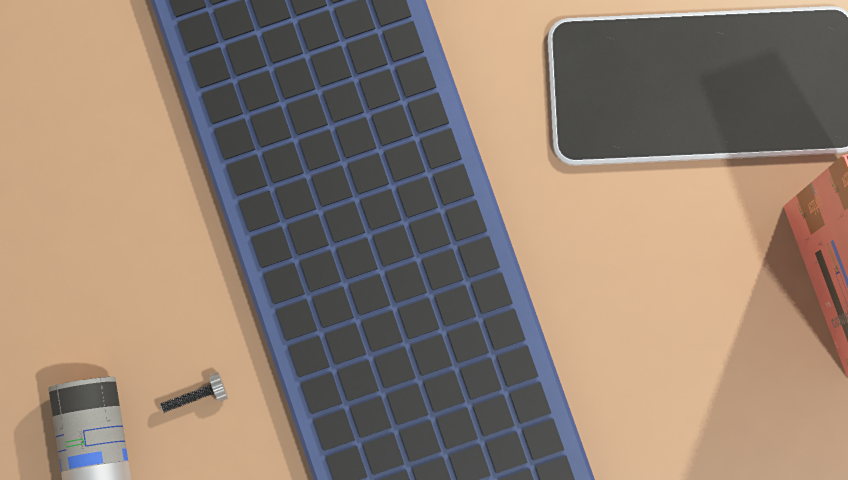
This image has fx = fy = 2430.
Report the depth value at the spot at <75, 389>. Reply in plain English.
That's 118 cm.
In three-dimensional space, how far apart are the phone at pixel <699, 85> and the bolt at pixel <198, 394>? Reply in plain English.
It comes to 29 cm.
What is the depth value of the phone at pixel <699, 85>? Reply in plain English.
Approximately 122 cm.
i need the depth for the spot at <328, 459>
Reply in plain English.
Approximately 119 cm.
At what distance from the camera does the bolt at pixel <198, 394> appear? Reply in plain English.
Depth: 120 cm.
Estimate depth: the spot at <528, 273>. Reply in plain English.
I'd estimate 121 cm.
